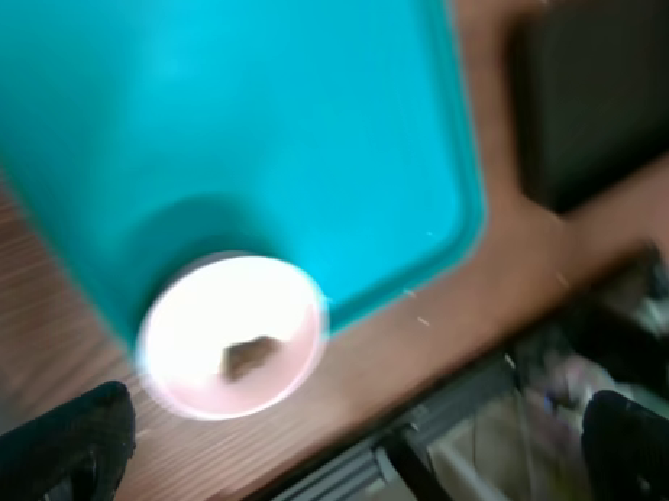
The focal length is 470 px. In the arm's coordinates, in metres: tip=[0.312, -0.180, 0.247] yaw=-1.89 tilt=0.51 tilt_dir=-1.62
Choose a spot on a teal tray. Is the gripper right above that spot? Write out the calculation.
Teal tray: pixel (212, 116)
Where the gripper would land: (177, 182)
Offset right in the image ≈ 0.025 m
Offset up in the image ≈ 0.041 m
Image right, in the arm's axes = (cos(yaw), sin(yaw)) = (cos(-1.89), sin(-1.89)) = (-0.314, -0.949)
Image up, in the arm's axes = (-sin(yaw), cos(yaw)) = (0.949, -0.314)
Move = offset right × image right + offset up × image up = 0.025 × (-0.314, -0.949) + 0.041 × (0.949, -0.314) = (0.031, -0.037) m
Goal = tip + move = (0.312, -0.180) + (0.031, -0.037) = (0.343, -0.217) m
Distance to move = √(0.031² + (-0.037)²) = 0.048 m
Lined up (within 0.02 m)? 0.048 ≥ 0.02, so no
